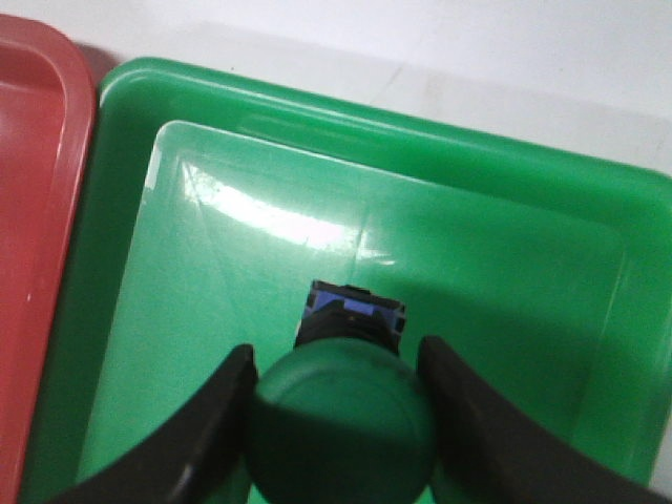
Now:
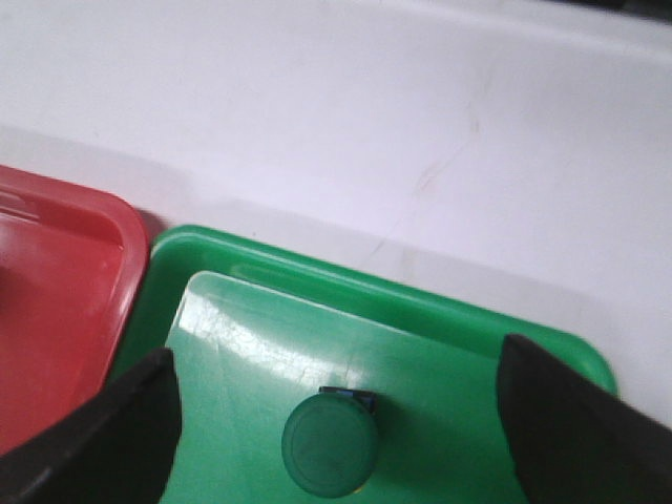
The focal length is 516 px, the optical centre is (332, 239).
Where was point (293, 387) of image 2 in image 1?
[296, 256]
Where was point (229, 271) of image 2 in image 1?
[204, 118]
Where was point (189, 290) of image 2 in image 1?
[158, 146]
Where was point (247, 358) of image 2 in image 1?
[238, 225]
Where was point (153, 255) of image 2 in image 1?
[103, 101]
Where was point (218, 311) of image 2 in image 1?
[197, 170]
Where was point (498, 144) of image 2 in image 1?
out of view
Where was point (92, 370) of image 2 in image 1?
[49, 247]
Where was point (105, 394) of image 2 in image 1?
on the gripper
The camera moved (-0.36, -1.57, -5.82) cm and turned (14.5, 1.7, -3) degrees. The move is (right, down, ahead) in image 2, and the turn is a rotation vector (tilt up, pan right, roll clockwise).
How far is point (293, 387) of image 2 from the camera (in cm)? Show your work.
In image 1: (296, 256)
Lens distortion: small
With the camera's turn undone = (296, 256) rotated by (-14.5, -1.7, 3) degrees = (274, 388)
Disparity in x = 274 - 293 = -19 px
Pixels from centre = 274 - 332 = -58 px
Depth = (focal length * move right - pixels from centre * move ahead) / disparity = (516 * (-0.36) - (-58) * (-5.82)) / (-19) = (-185.76 - 337.56) / (-19) = -523.32 / (-19) = 27.5 cm
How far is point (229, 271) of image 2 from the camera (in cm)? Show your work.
In image 1: (204, 118)
Lens distortion: small
With the camera's turn undone = (204, 118) rotated by (-14.5, -1.7, 3) degrees = (194, 244)
Disparity in x = 194 - 229 = -35 px
Pixels from centre = 194 - 332 = -138 px
Depth = (focal length * move right - pixels from centre * move ahead) / disparity = (516 * (-0.36) - (-138) * (-5.82)) / (-35) = (-185.76 - 803.16) / (-35) = -988.92 / (-35) = 28.3 cm
